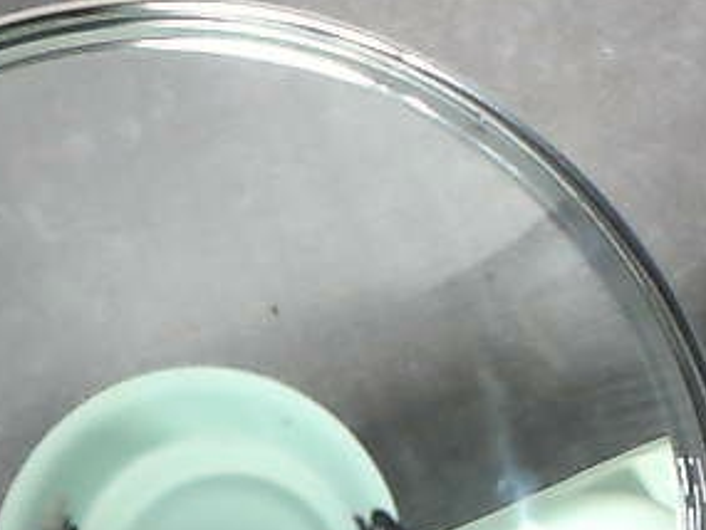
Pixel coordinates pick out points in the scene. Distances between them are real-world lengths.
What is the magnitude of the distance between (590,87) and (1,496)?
250 millimetres

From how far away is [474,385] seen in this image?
36.3 cm

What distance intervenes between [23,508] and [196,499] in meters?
0.024

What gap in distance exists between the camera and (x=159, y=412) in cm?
11.6

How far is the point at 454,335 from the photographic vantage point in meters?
0.364

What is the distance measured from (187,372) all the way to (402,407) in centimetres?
24.7

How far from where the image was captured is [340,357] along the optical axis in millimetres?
363

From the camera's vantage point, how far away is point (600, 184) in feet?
1.353

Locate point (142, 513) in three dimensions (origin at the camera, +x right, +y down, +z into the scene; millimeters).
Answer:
(-20, 24, 105)

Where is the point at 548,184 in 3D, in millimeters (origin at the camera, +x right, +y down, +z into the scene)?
(28, -11, 165)

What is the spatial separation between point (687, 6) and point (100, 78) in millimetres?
325

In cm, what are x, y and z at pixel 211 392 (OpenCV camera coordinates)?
(-1.5, 1.4, 11.8)

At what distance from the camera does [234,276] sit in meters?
0.357

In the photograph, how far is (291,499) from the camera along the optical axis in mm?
108

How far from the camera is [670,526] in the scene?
16.6 cm

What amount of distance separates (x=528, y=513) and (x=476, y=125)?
0.359ft

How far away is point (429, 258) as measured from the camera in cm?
37.3
